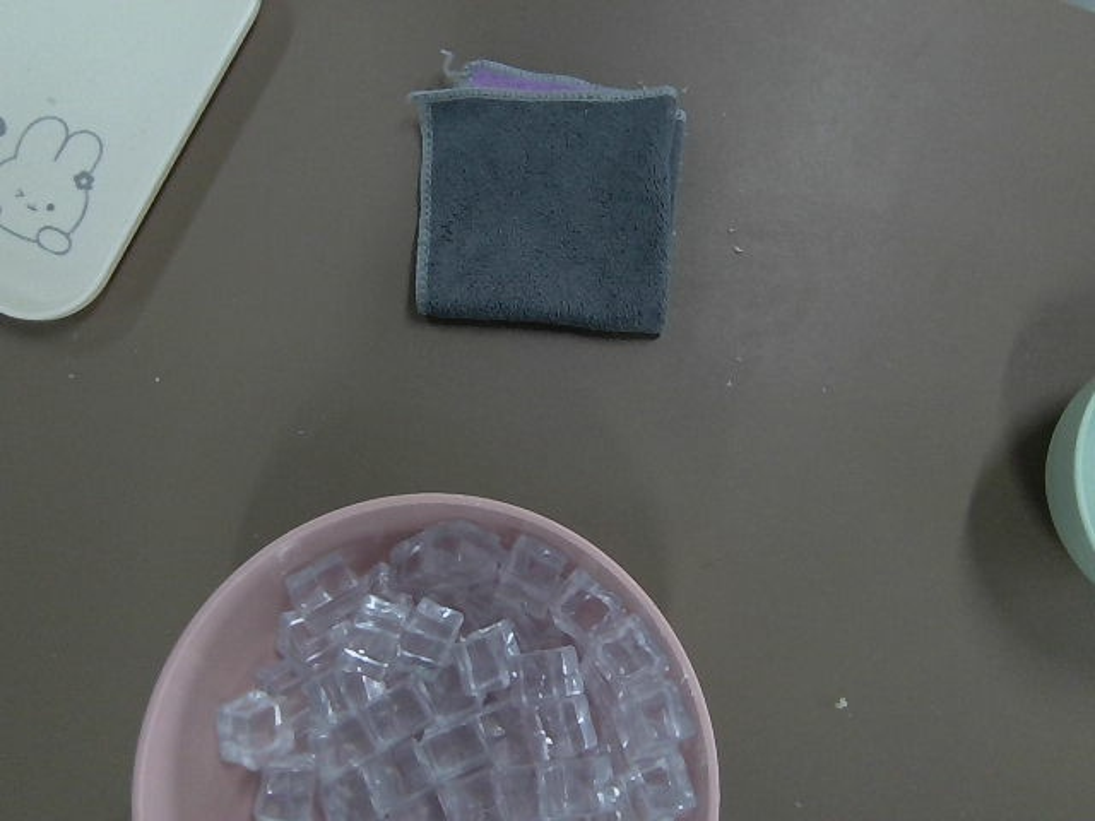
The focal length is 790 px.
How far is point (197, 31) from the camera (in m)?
0.408
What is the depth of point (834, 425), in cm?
38.6
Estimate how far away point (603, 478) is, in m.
0.382
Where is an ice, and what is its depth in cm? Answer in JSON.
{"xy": [252, 731], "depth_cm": 31.0}
